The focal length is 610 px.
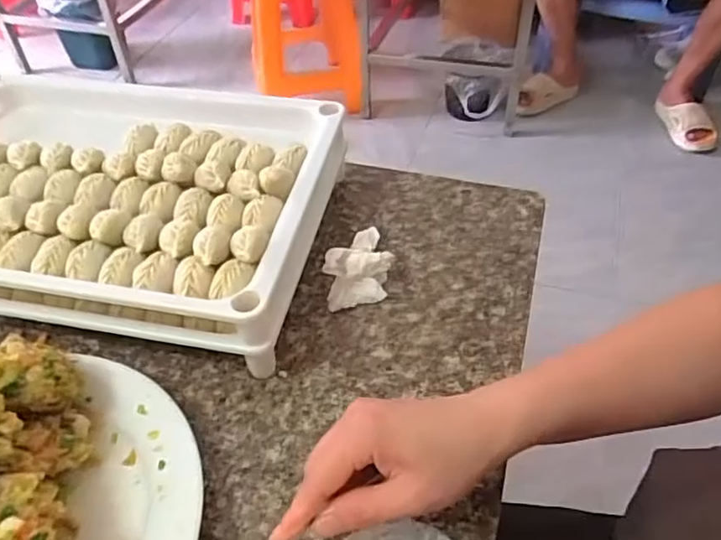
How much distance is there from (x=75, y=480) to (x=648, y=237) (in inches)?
60.60

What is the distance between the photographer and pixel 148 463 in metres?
0.396

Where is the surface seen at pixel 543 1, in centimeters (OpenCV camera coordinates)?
(51.3, -75.4, 171.6)

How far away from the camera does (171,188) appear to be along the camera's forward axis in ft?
1.644

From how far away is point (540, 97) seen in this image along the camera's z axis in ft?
6.426

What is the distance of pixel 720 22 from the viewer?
1.674 meters

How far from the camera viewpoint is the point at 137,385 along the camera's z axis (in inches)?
16.92

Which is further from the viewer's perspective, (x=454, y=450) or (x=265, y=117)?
(x=265, y=117)

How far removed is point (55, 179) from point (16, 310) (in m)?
0.116

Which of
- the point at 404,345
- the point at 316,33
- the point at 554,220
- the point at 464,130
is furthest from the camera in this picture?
the point at 316,33

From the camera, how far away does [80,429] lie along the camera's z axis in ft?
1.318

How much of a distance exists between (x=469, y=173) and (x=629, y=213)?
18.73 inches

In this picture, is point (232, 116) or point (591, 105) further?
point (591, 105)

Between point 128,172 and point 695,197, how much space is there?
164.9cm

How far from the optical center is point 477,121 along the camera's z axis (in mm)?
1919

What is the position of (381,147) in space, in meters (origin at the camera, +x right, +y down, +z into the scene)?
(0.065, -0.384, 1.906)

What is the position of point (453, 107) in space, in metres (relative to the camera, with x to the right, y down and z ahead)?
(0.298, -0.520, 1.958)

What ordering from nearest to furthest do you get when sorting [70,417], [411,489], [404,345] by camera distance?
[411,489]
[70,417]
[404,345]

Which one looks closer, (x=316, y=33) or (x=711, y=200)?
(x=711, y=200)

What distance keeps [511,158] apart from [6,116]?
1469 mm

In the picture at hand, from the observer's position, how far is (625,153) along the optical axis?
73.03 inches

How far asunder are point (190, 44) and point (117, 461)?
2281mm

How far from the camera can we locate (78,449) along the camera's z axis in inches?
15.35
